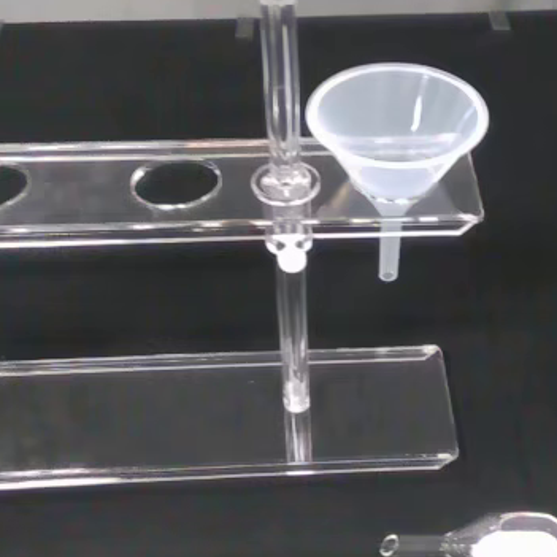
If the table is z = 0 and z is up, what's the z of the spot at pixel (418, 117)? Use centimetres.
approximately 20.9 cm
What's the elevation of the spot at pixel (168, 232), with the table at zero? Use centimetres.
approximately 18.3 cm
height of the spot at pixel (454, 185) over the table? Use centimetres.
approximately 18.7 cm
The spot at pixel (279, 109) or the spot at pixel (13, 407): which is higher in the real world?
the spot at pixel (279, 109)
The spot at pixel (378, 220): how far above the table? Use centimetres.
approximately 18.4 cm
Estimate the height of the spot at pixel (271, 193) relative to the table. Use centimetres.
approximately 18.6 cm
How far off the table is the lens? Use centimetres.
approximately 48.1 cm
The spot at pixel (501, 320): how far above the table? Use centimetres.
approximately 0.0 cm
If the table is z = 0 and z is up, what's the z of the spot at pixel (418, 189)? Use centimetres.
approximately 19.7 cm
